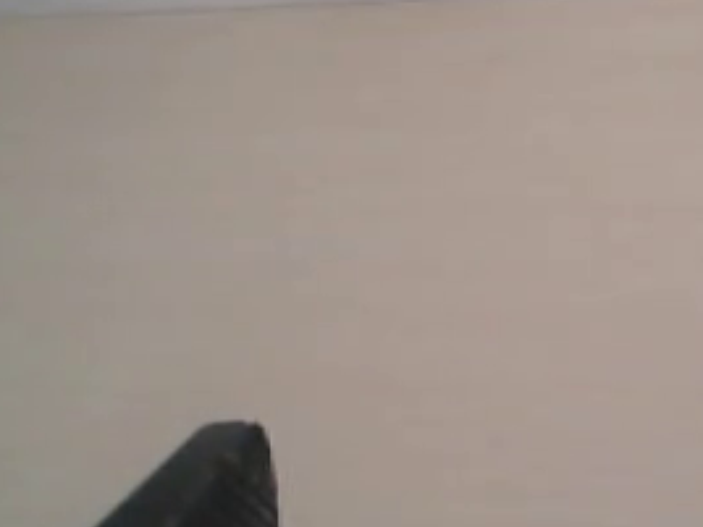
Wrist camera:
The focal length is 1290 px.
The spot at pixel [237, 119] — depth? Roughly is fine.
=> 25 in from the camera.
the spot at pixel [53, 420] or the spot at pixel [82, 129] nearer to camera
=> Looks like the spot at pixel [53, 420].
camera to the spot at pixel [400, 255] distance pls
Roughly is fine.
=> Around 20 in.
